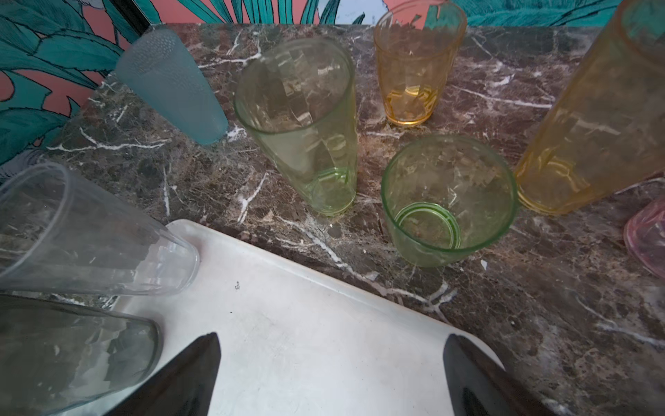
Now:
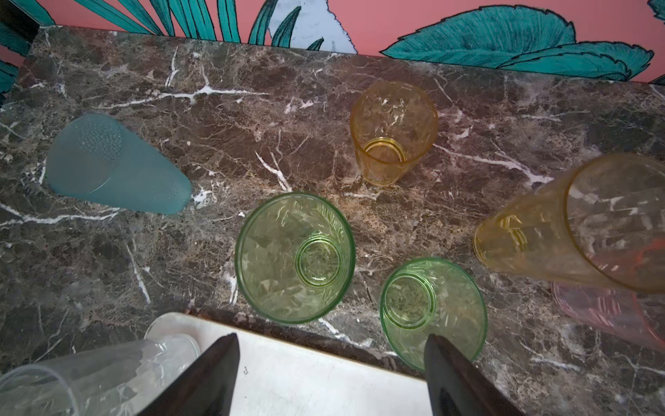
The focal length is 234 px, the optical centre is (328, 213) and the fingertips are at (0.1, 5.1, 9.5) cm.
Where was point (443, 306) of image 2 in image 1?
[469, 243]
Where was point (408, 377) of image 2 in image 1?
[417, 318]
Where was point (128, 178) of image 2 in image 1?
[174, 78]
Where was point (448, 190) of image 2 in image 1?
[482, 131]
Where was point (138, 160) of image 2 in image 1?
[186, 68]
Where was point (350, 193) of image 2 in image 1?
[373, 132]
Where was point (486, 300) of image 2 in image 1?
[528, 245]
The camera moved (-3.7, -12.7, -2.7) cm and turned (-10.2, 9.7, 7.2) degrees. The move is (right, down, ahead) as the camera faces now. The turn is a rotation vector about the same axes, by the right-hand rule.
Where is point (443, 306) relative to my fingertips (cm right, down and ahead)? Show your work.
In image 1: (469, 243)
Lens distortion: small
Corrected for the turn = (469, 243) rotated by (10.2, -9.7, -7.2) degrees = (419, 186)
Parallax in y = 186 - 306 = -120 px
Pixels from centre = 186 - 213 = -27 px
Depth = (focal length * move down - pixels from centre * move ahead) / parallax = (234 * (-12.7) - (-27) * (-2.7)) / (-120) = (-2971.8 - 72.9) / (-120) = -3044.7 / (-120) = 25.4 cm
Right of the camera: about 12.5 cm
Down from the camera: about 9.3 cm
From the fingertips = (right, down, depth) - fingertips = (12.5, 9.3, 25.4) - (0.1, 5.1, 9.5) = (12.4, 4.2, 15.9) cm
Between the fingers? no
